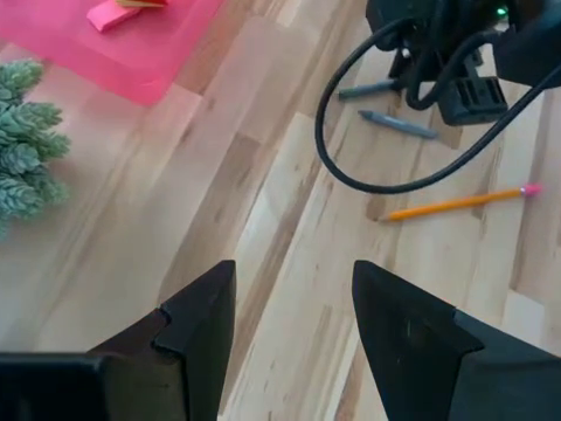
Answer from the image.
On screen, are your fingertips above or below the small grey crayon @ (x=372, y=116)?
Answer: below
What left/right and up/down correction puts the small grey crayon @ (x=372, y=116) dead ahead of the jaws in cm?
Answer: 9.8 to the right; 1.7 up
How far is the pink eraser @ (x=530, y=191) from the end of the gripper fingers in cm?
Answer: 40.0
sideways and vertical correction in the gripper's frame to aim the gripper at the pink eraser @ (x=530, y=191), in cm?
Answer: 27.0 to the right; 5.9 down
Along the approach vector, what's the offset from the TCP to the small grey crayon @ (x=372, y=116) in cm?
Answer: 30.6
